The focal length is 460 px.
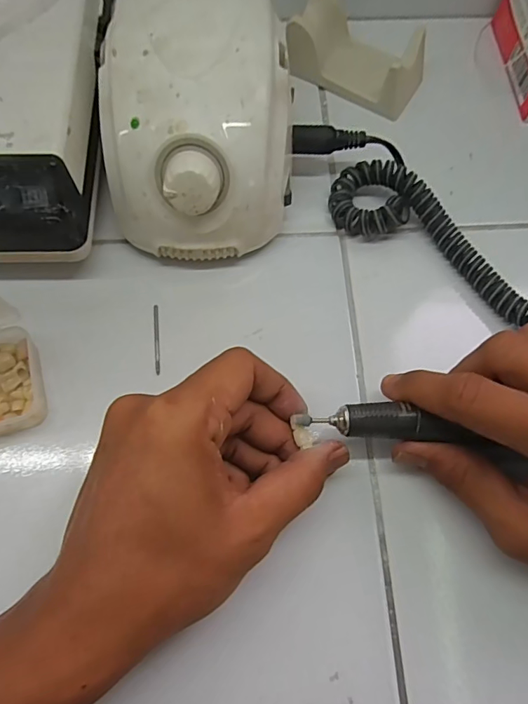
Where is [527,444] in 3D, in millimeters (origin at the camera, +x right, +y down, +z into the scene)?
(105, 38, 184)

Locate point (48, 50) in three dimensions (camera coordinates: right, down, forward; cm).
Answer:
(-11.5, -15.8, 25.7)

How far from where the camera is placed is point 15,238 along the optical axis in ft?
0.79

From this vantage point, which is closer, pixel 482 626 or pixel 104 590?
pixel 104 590

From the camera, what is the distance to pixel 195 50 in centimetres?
24.2

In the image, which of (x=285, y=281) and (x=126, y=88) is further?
(x=285, y=281)

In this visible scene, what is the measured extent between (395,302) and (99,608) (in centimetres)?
22.6

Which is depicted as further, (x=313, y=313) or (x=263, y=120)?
(x=313, y=313)

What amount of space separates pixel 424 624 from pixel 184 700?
12.0 centimetres

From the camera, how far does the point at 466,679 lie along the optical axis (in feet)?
0.66

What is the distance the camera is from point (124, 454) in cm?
17.0

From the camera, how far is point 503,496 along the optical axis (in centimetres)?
20.6

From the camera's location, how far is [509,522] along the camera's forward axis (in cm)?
20.1

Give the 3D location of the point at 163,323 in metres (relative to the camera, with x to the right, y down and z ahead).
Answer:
(-0.060, -0.016, 0.272)

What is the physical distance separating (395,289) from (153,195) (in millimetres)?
152

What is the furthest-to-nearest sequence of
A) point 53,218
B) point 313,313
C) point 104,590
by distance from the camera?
point 313,313
point 53,218
point 104,590

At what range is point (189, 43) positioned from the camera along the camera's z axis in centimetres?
24.3

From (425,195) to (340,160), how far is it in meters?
0.07

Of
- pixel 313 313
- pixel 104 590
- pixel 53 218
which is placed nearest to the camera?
pixel 104 590

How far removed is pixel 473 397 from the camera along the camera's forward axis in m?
0.19

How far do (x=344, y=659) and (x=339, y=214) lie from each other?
251 millimetres

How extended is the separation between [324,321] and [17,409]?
18.0 centimetres

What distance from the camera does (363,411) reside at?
221 millimetres
